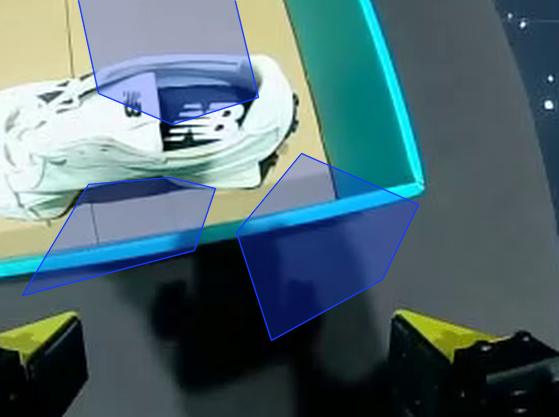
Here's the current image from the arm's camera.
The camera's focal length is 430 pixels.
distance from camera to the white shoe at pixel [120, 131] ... 24.7 centimetres.
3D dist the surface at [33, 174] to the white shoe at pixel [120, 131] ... 7.0 centimetres.
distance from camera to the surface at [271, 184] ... 36.7 centimetres.
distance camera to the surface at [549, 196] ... 44.5 centimetres.
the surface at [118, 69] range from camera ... 24.8 centimetres.
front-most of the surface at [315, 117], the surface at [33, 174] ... The surface at [33, 174].
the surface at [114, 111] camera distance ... 24.9 centimetres.
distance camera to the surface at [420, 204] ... 40.2 centimetres.
